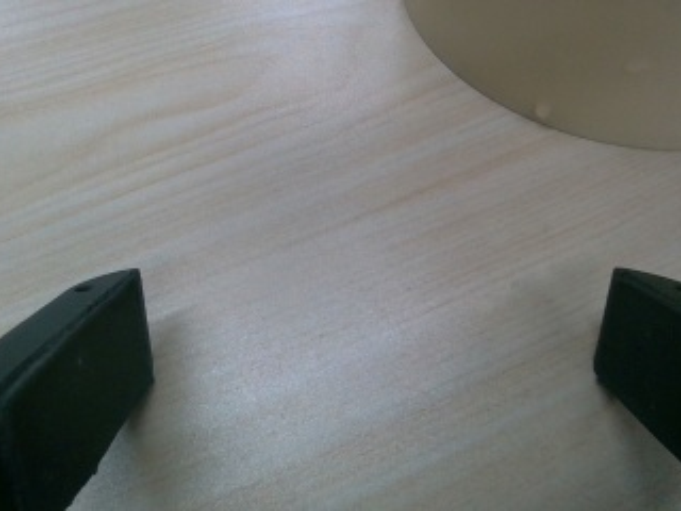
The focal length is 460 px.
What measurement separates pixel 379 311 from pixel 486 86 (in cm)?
7.6

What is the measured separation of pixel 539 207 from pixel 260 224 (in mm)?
71

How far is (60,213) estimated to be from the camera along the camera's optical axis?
0.114m

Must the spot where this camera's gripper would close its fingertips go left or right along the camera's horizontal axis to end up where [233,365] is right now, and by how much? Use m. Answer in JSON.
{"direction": "left", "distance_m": 0.029}

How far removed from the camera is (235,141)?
0.414 feet

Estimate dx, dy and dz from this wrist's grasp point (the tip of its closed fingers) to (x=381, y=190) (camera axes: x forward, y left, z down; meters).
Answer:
(0.007, -0.005, -0.024)

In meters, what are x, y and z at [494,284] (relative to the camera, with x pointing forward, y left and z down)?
(0.110, -0.036, 0.007)

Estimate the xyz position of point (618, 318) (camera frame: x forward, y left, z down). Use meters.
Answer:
(0.083, -0.049, 0.011)

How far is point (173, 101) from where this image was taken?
132 mm

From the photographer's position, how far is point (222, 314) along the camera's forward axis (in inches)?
4.11

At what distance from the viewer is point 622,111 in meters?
0.120

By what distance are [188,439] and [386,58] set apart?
119 mm

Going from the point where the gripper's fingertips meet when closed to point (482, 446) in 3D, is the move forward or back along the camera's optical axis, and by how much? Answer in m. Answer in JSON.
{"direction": "back", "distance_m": 0.020}

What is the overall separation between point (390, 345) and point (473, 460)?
0.028 meters

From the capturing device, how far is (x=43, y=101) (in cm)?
13.1

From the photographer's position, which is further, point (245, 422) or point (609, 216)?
point (609, 216)

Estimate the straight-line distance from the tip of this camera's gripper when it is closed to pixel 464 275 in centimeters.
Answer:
2.4

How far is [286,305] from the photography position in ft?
0.347

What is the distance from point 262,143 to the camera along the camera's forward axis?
0.414 feet

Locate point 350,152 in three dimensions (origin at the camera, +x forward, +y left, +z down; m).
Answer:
(0.126, -0.002, -0.028)

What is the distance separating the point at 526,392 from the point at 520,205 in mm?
48

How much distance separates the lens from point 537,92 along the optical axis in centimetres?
12.6

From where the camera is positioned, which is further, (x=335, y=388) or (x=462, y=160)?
(x=462, y=160)

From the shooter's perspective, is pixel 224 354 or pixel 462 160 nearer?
pixel 224 354

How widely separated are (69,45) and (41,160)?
0.045 metres
